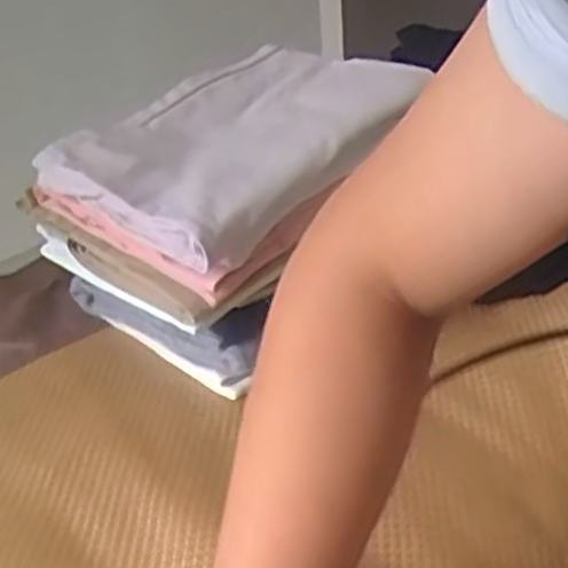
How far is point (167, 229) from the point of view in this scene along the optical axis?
0.526 m

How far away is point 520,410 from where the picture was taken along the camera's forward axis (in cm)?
58.3

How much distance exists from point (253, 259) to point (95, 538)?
20.0cm

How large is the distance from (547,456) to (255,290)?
0.220m

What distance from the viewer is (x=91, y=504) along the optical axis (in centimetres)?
53.3

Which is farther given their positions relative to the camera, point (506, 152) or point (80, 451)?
point (80, 451)

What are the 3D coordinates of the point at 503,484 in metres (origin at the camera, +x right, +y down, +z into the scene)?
(0.136, 0.124, 0.532)

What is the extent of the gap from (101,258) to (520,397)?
0.309 metres

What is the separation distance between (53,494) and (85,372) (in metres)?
0.120

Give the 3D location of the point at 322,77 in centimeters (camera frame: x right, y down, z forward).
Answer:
(3.1, -17.0, 69.2)

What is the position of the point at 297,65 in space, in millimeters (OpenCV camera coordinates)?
(11, -184, 711)

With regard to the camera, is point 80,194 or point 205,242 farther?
point 80,194

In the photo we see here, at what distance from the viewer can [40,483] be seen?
551mm

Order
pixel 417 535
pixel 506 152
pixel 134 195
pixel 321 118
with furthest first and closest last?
pixel 321 118, pixel 134 195, pixel 417 535, pixel 506 152

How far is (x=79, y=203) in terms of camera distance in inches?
23.73

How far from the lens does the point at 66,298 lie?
0.705 metres

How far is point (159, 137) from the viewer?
631mm

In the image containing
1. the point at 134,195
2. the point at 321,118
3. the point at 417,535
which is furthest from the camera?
the point at 321,118

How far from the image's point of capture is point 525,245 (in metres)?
0.279

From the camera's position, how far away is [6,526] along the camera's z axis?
52.4 centimetres

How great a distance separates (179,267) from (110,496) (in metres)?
0.150

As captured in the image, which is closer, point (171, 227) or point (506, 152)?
point (506, 152)

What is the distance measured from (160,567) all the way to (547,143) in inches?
14.17
